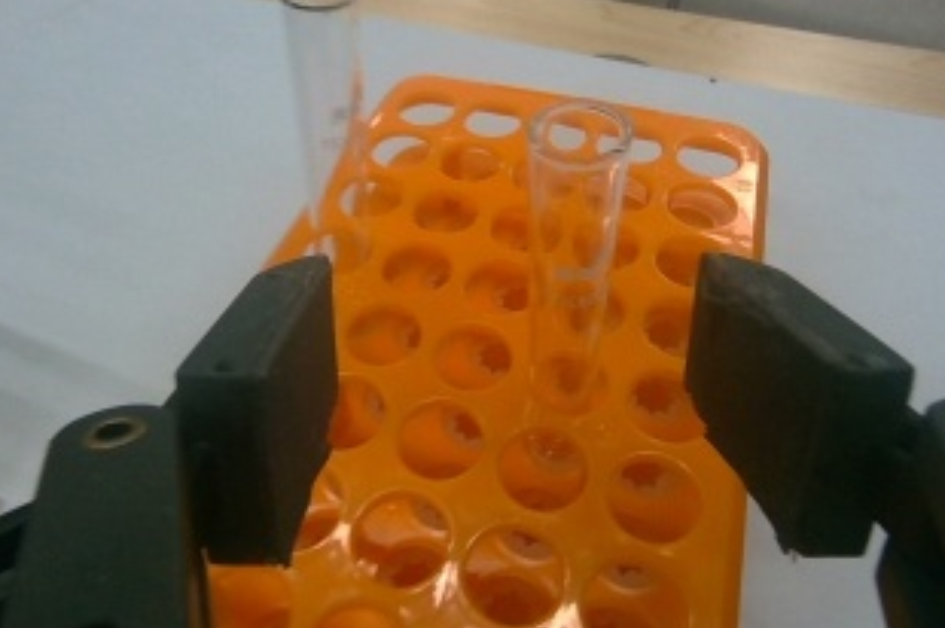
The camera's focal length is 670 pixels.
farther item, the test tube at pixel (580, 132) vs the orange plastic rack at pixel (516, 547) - the orange plastic rack
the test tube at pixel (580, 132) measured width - 1.3 cm
